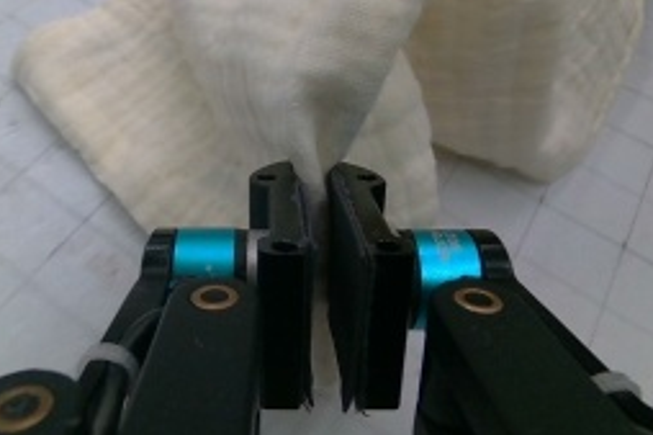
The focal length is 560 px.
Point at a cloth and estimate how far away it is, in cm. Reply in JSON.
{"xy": [317, 39], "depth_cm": 9.4}
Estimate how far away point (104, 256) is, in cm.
14.0
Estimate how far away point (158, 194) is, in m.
0.147
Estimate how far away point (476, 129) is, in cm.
15.7
